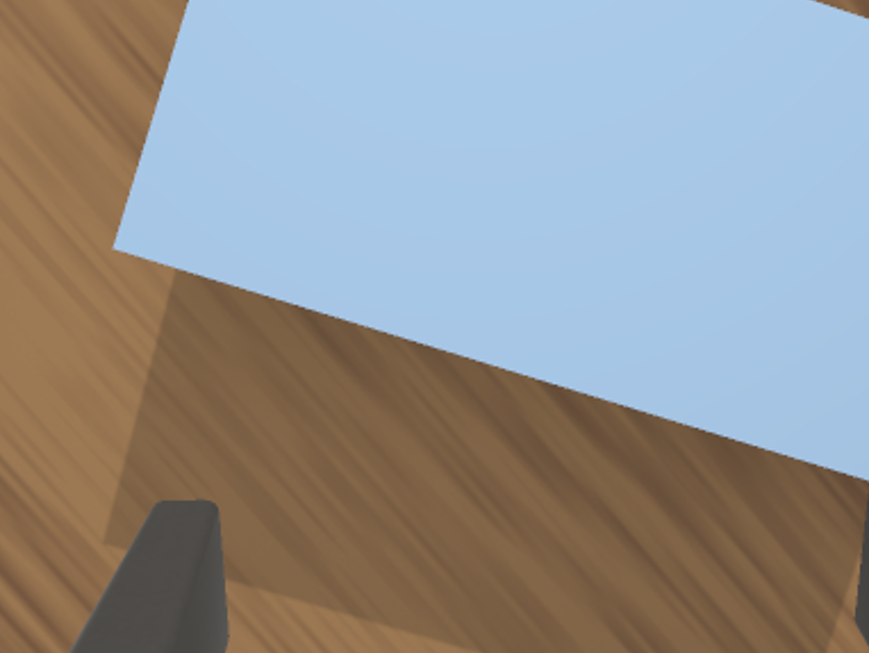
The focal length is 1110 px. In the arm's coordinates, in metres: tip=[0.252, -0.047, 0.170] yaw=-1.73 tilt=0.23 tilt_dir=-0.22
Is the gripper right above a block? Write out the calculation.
Block: at (619, 169)
Where the gripper would land: (483, 342)
Offset right in the picture ≈ 0.016 m
Offset up in the picture ≈ 0.036 m
Picture right, in the arm's axes = (cos(yaw), sin(yaw)) = (cos(-1.73), sin(-1.73)) = (-0.159, -0.987)
Picture up, in the arm's axes = (-sin(yaw), cos(yaw)) = (0.987, -0.159)
Move = offset right × picture right + offset up × picture up = 0.016 × (-0.159, -0.987) + 0.036 × (0.987, -0.159) = (0.033, -0.022) m
New position = tip + move = (0.252, -0.047) + (0.033, -0.022) = (0.285, -0.069) m
Length of the move = √(0.033² + (-0.022)²) = 0.040 m
Lined up (within 0.02 m)? 0.040 ≥ 0.02, so no
